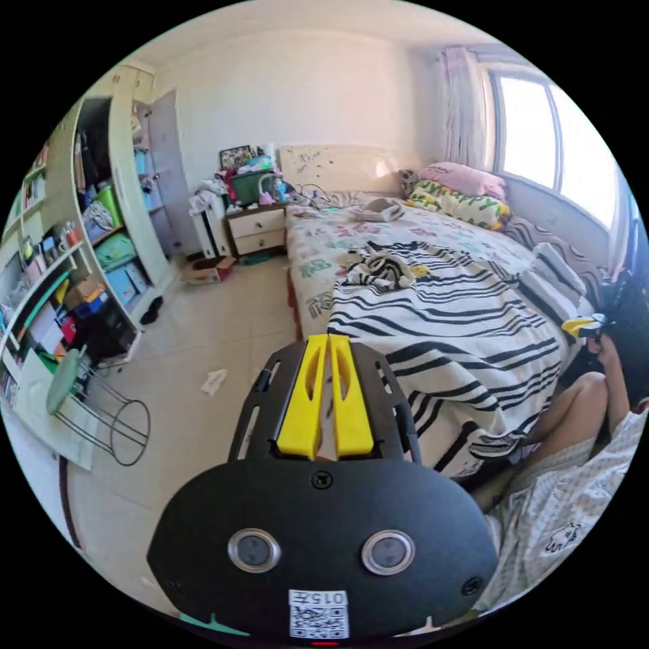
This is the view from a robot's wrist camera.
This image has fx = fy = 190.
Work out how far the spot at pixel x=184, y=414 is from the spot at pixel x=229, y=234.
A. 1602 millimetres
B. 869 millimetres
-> A. 1602 millimetres
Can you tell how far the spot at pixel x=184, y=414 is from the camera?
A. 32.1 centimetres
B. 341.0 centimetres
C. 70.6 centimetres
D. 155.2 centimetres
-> C. 70.6 centimetres
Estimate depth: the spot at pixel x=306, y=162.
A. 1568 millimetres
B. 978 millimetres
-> A. 1568 millimetres
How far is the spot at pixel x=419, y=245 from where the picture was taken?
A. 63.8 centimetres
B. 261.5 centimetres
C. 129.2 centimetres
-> A. 63.8 centimetres
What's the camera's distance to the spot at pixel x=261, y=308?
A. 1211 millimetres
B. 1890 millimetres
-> A. 1211 millimetres
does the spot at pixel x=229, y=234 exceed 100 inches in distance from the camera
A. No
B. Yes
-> A. No
